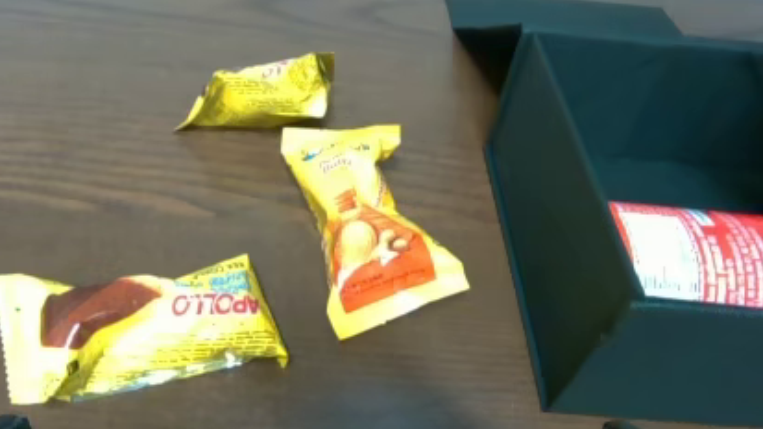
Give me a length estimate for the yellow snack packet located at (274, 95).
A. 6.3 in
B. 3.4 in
B

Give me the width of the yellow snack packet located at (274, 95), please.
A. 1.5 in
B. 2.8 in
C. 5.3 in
A

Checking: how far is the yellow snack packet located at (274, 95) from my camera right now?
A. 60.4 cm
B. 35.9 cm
B

